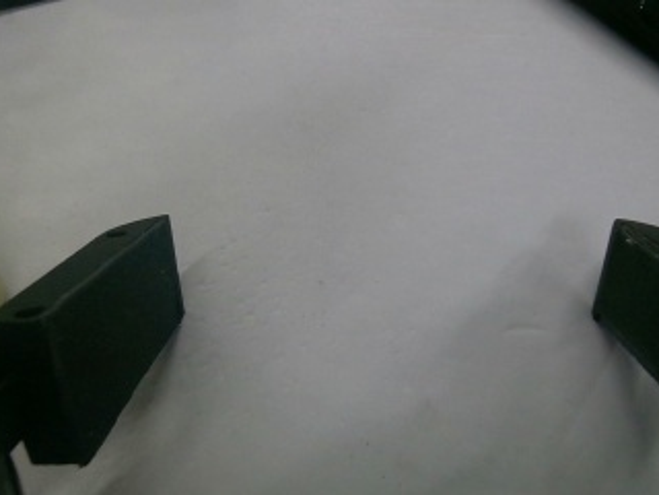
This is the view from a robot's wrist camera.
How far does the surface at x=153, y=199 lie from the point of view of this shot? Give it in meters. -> 0.109m
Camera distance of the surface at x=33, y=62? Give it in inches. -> 5.1in
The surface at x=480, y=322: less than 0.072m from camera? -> No
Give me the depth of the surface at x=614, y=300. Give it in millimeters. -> 79mm
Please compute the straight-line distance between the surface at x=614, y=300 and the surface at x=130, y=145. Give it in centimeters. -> 11.6cm
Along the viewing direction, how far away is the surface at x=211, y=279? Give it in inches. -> 3.9in
